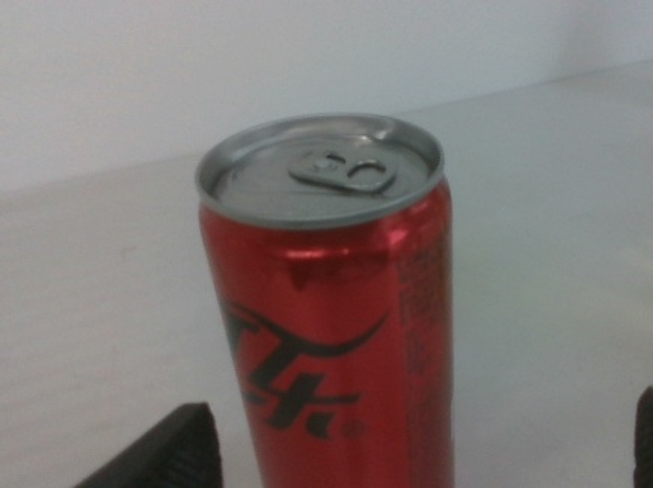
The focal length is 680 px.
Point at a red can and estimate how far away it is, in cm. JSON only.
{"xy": [329, 326], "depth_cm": 13.6}
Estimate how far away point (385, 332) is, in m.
0.144
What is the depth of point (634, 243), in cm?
40.0
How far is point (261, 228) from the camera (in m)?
0.128
